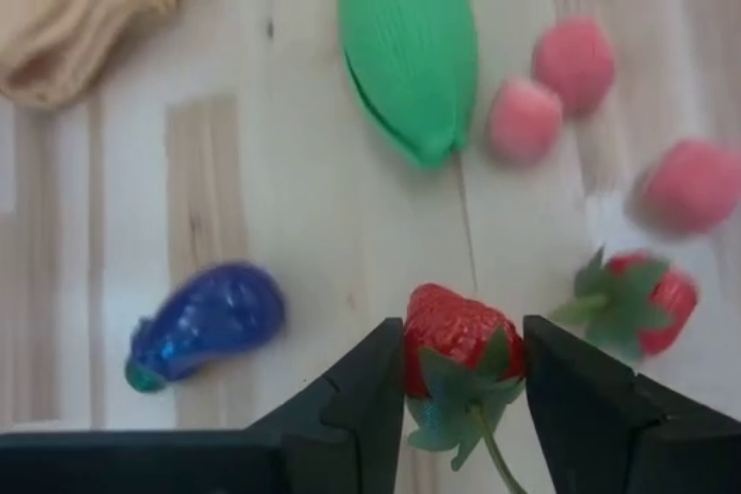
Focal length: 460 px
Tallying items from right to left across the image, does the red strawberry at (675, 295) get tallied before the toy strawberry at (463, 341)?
yes

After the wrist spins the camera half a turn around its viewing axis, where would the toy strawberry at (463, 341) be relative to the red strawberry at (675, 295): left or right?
right

